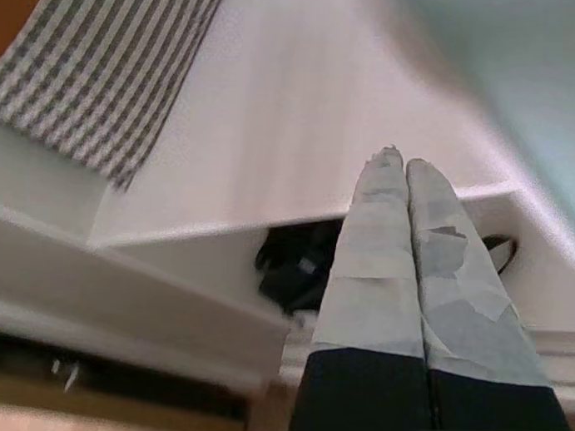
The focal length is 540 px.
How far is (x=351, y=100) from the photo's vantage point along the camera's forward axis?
0.556 metres

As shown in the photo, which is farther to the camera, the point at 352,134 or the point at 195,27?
the point at 195,27

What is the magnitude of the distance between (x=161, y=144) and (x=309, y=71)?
0.274 metres

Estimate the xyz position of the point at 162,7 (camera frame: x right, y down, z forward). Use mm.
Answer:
(-178, -300, 785)

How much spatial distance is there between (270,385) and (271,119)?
718 millimetres

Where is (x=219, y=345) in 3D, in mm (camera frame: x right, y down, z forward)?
(-124, 243, 1024)

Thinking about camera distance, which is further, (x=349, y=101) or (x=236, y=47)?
(x=236, y=47)

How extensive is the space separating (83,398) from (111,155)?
1.441 ft

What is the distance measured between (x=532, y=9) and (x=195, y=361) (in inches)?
36.86

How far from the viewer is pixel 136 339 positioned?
36.20 inches

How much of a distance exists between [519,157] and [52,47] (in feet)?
2.159

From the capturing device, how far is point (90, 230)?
835 millimetres

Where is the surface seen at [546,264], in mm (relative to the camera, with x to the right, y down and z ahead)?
(413, 78, 810)

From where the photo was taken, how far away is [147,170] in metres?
0.790

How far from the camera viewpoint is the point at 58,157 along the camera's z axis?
0.810 m

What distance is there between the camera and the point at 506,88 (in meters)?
0.178

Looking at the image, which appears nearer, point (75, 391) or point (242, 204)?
point (242, 204)

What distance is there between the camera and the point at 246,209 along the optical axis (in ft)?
1.985

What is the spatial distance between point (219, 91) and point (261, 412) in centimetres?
73.1

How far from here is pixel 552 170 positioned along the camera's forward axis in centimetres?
21.6

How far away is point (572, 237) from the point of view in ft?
0.884
